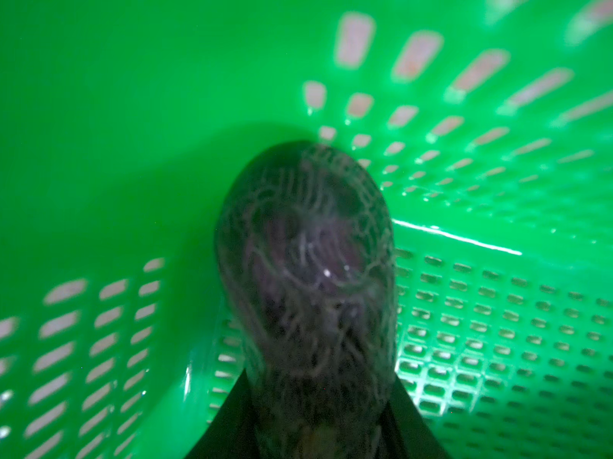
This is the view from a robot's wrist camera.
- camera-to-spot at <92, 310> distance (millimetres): 64
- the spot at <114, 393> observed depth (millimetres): 80
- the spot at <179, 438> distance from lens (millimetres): 106
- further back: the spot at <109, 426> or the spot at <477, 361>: spot at <477, 361>
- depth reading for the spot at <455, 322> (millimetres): 100
